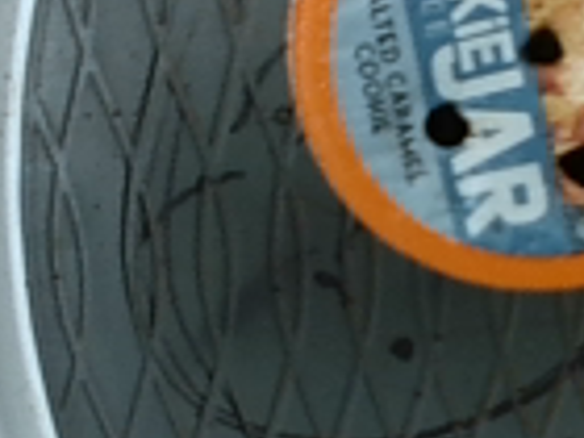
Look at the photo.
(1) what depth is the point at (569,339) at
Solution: 18 cm
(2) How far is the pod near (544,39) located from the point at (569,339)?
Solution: 6 cm
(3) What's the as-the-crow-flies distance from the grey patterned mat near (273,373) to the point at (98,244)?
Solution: 3 cm
